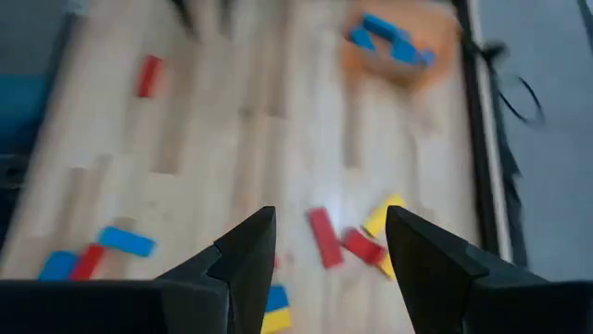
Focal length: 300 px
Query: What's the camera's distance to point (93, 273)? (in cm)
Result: 43.1
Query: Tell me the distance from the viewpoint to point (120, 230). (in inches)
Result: 17.3
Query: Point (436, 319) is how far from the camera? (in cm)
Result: 7.3
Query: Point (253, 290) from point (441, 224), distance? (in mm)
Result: 469
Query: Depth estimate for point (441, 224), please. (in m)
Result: 0.481
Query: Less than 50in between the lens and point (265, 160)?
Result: yes
